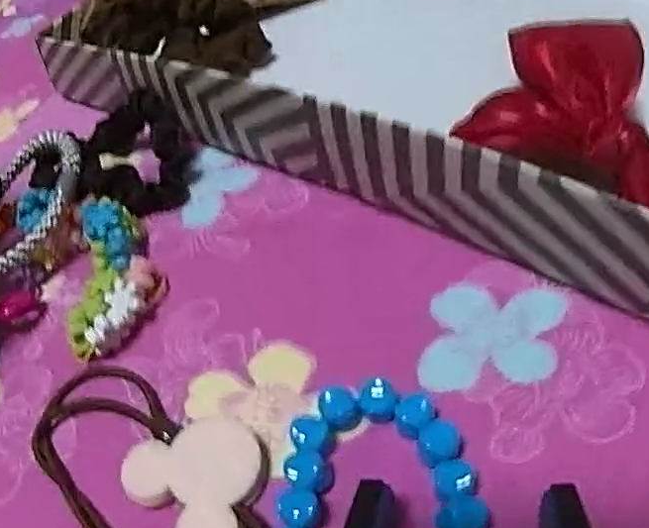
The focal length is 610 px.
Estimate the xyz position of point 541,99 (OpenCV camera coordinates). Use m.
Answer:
(0.066, -0.054, 0.180)

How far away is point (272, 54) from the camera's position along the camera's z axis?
263 mm

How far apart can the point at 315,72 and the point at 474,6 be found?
0.092m

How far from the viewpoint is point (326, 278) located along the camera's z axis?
0.560 feet

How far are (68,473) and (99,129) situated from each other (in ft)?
0.455

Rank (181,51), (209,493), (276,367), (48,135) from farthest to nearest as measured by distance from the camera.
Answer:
(181,51) → (48,135) → (276,367) → (209,493)

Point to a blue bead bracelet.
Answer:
(428, 461)

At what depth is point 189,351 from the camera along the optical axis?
0.162 m

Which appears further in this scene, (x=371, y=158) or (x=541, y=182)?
(x=371, y=158)

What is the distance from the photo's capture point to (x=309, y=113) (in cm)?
17.0

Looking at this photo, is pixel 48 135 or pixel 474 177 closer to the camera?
pixel 474 177

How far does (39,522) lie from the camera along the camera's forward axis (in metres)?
0.135

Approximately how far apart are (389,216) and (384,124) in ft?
0.121

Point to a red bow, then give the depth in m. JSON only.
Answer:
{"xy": [606, 124], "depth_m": 0.163}

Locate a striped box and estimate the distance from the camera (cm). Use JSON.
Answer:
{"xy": [388, 154], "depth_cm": 16.1}

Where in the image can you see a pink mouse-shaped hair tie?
(200, 480)

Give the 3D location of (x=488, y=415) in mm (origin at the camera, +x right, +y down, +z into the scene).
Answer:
(38, 35, 133)

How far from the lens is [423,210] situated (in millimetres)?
170

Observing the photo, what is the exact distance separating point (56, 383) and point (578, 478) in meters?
0.143

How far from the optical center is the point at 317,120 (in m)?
0.169

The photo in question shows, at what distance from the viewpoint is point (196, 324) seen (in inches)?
6.61
